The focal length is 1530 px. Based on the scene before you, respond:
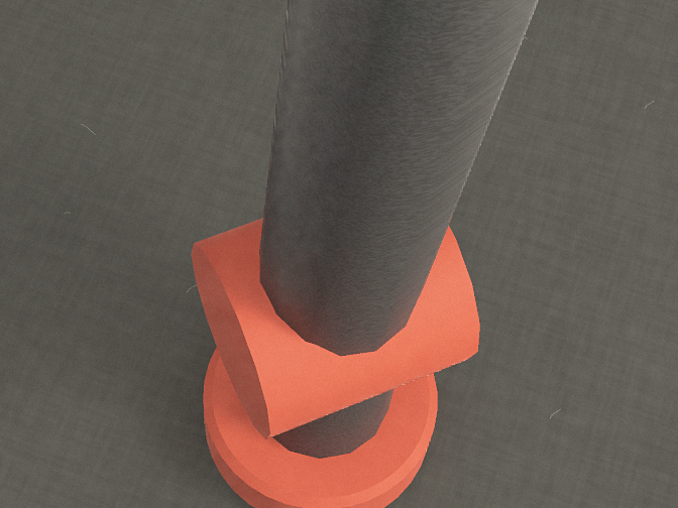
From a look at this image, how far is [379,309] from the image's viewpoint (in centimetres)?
52.0

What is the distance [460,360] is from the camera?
1.962ft

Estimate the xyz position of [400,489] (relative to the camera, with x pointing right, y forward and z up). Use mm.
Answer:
(27, 685, -106)

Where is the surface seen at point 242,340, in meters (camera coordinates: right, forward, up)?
(-0.035, 0.555, -0.031)

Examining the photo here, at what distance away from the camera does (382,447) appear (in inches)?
26.51

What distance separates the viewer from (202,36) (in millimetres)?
806

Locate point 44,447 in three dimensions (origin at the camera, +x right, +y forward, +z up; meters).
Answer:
(-0.136, 0.701, -0.089)

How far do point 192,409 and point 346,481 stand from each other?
90 mm

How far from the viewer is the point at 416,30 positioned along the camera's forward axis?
0.35 m

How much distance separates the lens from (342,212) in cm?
44.4

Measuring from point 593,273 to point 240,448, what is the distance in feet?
0.67

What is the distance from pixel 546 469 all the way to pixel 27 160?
29.8 cm

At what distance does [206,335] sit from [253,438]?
0.253 feet

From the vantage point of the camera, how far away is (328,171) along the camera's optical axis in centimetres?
42.6

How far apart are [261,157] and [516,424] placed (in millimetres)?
187

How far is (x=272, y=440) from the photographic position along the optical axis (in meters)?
0.67

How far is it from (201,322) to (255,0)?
0.19 m

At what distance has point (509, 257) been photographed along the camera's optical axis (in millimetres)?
758
